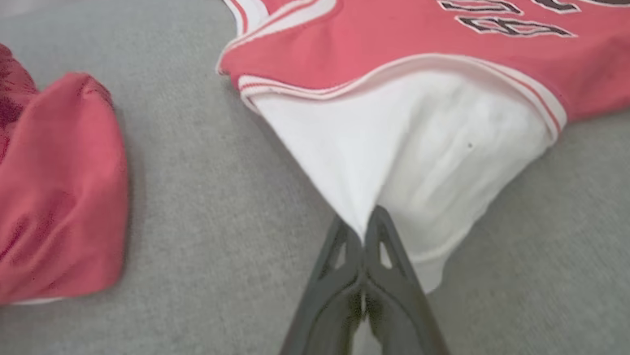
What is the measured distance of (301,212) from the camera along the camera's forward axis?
0.573 feet

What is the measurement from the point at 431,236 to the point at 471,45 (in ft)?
0.436

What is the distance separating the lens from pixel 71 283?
0.510 feet

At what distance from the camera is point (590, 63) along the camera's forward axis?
0.186 meters

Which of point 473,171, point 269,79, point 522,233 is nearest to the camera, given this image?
point 473,171

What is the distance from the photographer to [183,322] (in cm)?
15.2

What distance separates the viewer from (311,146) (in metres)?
0.135

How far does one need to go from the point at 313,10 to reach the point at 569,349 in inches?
8.74

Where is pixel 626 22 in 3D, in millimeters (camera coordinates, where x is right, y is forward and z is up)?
(192, 222, 97)

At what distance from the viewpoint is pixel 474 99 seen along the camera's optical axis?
0.492 ft

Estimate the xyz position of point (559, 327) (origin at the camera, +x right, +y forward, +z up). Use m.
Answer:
(0.093, 0.140, -0.057)

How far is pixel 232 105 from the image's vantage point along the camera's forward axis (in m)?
0.221

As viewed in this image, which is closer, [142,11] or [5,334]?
[5,334]

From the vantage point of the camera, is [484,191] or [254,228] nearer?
[484,191]

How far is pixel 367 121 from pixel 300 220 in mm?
56

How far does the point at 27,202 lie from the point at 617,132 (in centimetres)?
26.4

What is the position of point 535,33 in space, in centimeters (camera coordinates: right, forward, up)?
(13.2, 22.4, 8.7)

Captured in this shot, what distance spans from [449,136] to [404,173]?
0.027 m

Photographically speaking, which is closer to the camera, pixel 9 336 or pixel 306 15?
pixel 9 336

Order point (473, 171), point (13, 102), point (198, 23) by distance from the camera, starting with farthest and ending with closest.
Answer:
1. point (198, 23)
2. point (13, 102)
3. point (473, 171)

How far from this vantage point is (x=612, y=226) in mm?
160

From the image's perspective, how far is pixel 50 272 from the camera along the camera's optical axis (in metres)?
0.153
